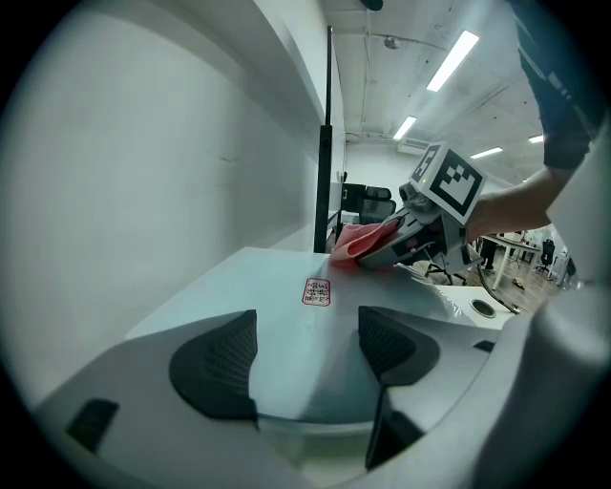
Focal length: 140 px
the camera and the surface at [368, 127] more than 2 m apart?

Yes.

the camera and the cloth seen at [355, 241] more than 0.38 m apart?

No.

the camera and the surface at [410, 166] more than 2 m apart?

Yes.

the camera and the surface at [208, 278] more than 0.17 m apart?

No.

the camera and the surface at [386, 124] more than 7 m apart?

No.

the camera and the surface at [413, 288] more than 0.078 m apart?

Yes.

